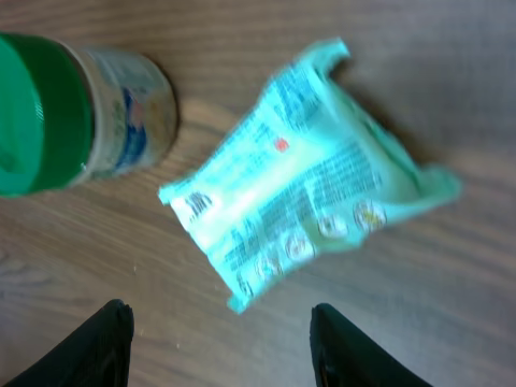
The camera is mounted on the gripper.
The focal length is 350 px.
Q: vertical gripper-frame offset to the round green cap at pixel (18, 105)?
[A] down: 0.046 m [B] up: 0.046 m
A: [B]
Q: Quick one: is the round green cap at pixel (18, 105) leftward of the tool tip?
[A] Yes [B] No
A: [A]
Q: Which way is the jar at pixel (61, 111) from the fingertips, left or right, and how far?
[A] left: 0.064 m [B] right: 0.064 m
A: [A]
Q: Give the along-axis distance from the fingertip plane to the round green cap at pixel (18, 105).
[A] 0.105 m [B] 0.060 m [C] 0.035 m
A: [B]
Q: how should the end effector move to reach the teal packet at pixel (310, 178), relative to itself
[A] right: 0.032 m, up: 0.019 m, forward: 0.056 m [B] left: 0.032 m, up: 0.019 m, forward: 0.056 m
A: [A]
Q: From the gripper's perspective, how far above or below its aim is the jar at pixel (61, 111)?
[A] down: 0.044 m [B] up: 0.044 m
A: [B]
